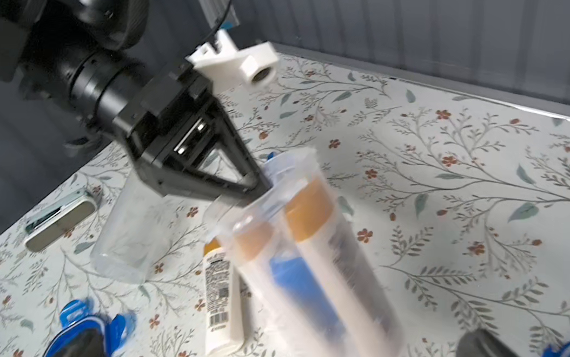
(1) Is the distance from the camera to the spot at (419,227) greater than the distance to the spot at (425,10)? Answer yes or no.
Solution: No.
(2) From this vantage point, how far off is the spot at (285,32)? Answer in a sentence.
Solution: It's about 731 mm away.
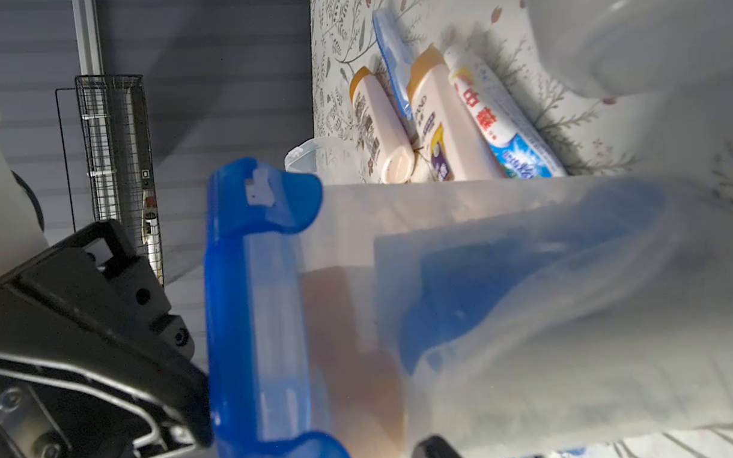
(3) Is the distance from the camera to the spot at (4,353) greater than the distance to the spot at (476,122)? Answer yes or no.
Solution: No.
(4) From this vantage point, how far off is the spot at (8,362)? Answer in a sentence.
Solution: It's about 90 mm away.
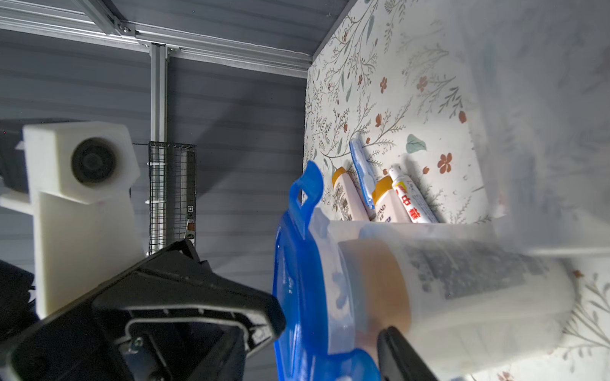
(5) Is the distance from the camera to the spot at (260,246) greater than the distance to the spot at (533,332)? Answer yes or no.
Solution: Yes.
(6) From this vantage point, how far off is the spot at (127,377)? Answer in a sentence.
Solution: It's about 110 mm away.
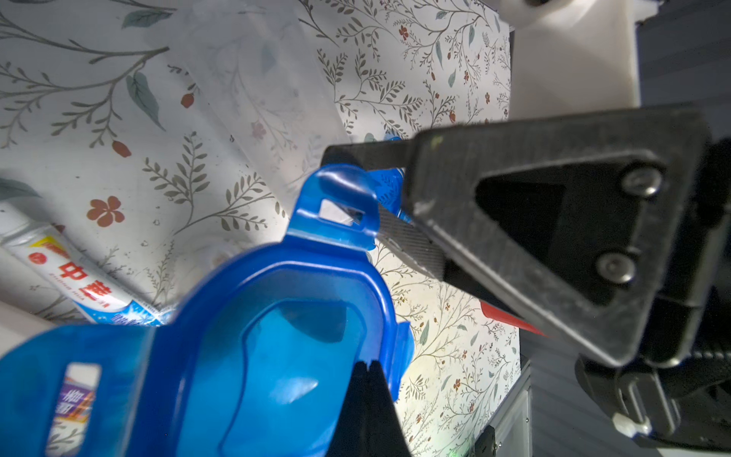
(7) Is the distance from the camera to the spot at (167,265) greater than the distance to the spot at (261,231)? Answer yes or no.
Solution: No.
(8) From this vantage point, how far off is the spot at (129,39)? Answer in a sentence.
Solution: It's about 157 mm away.
